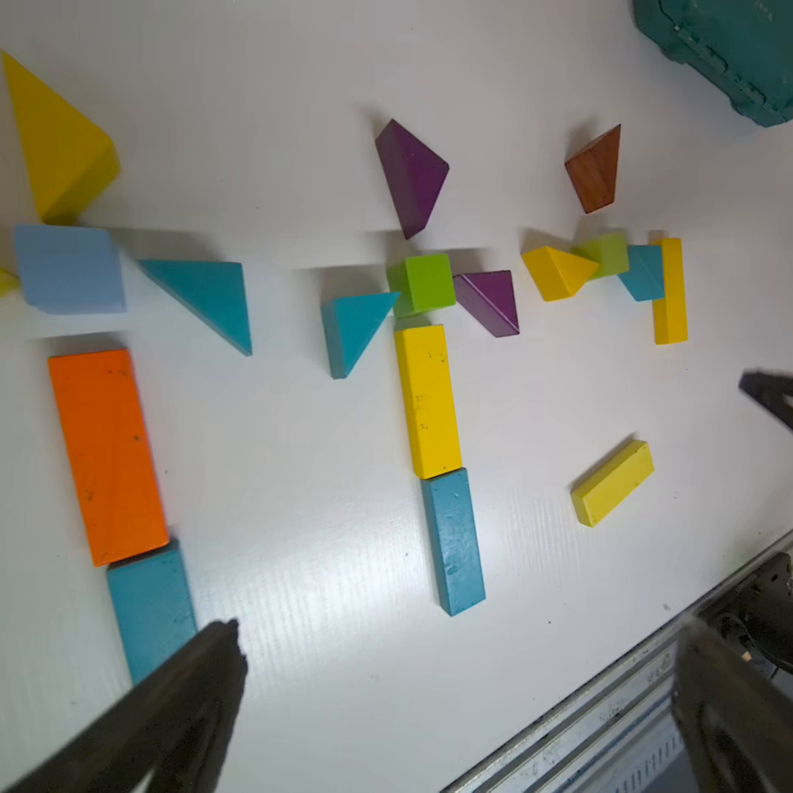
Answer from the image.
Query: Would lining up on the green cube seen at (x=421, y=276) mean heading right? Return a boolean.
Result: false
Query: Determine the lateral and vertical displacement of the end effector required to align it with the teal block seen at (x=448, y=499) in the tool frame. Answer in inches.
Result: 0.2 to the left, 4.0 down
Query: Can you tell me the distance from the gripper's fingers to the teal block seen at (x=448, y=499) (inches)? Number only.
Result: 7.7
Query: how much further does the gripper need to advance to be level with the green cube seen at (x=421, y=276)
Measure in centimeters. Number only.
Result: 19.8
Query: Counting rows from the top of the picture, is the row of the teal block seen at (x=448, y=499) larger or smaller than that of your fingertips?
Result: smaller
